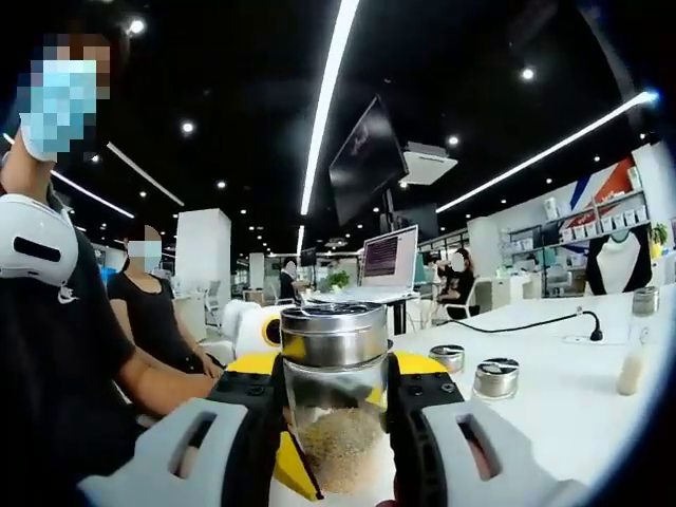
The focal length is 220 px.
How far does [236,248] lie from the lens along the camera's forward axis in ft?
20.271

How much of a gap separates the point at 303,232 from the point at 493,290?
4.966 metres

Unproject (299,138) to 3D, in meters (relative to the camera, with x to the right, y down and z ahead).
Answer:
(-0.528, -1.657, 2.903)

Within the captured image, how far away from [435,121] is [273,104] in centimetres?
217.9

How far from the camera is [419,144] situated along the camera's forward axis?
8.841 feet

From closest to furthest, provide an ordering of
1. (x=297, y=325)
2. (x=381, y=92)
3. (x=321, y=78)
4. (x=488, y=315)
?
(x=297, y=325) < (x=488, y=315) < (x=321, y=78) < (x=381, y=92)

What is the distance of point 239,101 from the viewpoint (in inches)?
80.18

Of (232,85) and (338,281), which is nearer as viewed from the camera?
(232,85)

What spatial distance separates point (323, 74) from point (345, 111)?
116.3cm

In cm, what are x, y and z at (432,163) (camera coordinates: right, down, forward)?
(138.4, -129.3, 280.5)

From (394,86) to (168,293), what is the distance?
9.224 feet

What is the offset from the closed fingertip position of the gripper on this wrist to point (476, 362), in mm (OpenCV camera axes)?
(253, 150, 193)

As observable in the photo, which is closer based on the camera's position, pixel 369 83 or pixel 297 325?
pixel 297 325

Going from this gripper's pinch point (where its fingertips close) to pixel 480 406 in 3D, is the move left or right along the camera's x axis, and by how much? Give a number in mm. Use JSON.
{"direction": "right", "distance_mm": 36}

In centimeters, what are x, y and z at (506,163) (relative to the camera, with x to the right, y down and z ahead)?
(326.1, -172.5, 308.1)

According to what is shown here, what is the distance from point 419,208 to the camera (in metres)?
1.964

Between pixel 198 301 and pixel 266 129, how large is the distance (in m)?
2.702

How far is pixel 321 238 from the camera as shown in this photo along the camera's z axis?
624.2 cm

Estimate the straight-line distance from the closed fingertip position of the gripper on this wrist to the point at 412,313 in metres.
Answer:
2.215

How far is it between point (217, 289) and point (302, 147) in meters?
2.962

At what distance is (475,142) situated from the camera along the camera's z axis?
9.033 ft

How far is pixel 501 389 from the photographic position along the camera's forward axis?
4.60 inches

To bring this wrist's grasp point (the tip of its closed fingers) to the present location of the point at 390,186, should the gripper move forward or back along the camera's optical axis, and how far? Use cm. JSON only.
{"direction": "forward", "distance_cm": 60.2}

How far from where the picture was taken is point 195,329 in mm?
2728

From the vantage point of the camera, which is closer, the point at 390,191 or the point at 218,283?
the point at 390,191

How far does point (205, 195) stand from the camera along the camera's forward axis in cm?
423.6

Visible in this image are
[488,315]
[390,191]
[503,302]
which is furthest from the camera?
[503,302]
